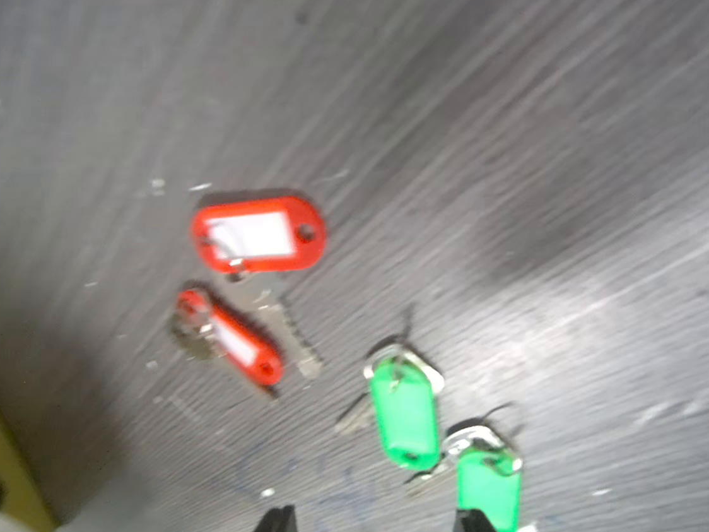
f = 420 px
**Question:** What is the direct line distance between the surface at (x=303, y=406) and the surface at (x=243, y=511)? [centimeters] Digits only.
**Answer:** 9.8

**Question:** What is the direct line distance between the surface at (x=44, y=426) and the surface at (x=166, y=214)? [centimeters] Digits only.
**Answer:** 20.7

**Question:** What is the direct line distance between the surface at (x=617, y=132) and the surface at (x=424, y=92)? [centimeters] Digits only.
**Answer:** 4.6

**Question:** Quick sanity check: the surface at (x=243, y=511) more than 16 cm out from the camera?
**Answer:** Yes.

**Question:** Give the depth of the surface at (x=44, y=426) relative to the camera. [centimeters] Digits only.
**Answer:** 27.8

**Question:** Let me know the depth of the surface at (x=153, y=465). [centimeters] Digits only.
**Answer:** 24.4

